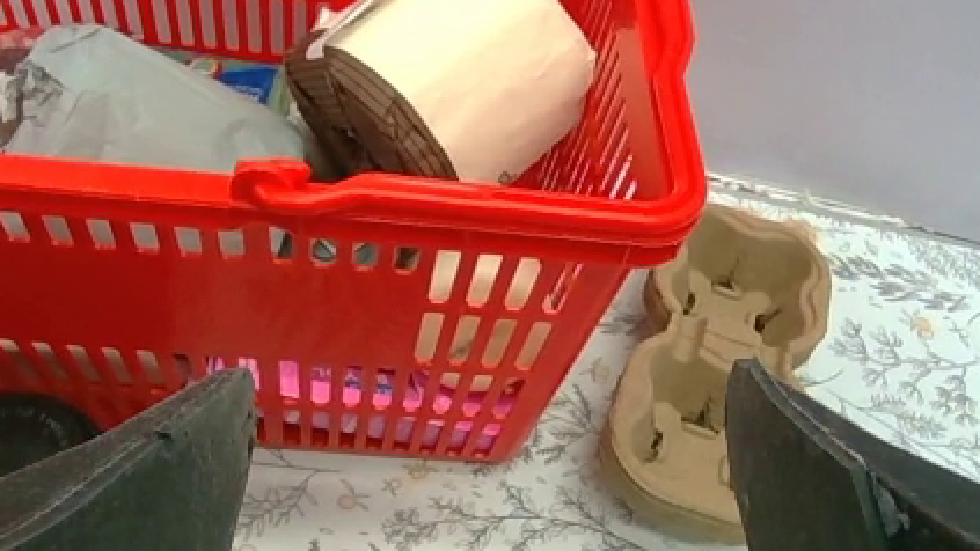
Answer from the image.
How much more forward travel do the fingers need to be level with the paper roll at <457, 72>?

Around 25.4 centimetres

How far laterally do the gripper fingers have to travel to be aligned with the paper roll at <457, 72>?

1.7 centimetres left

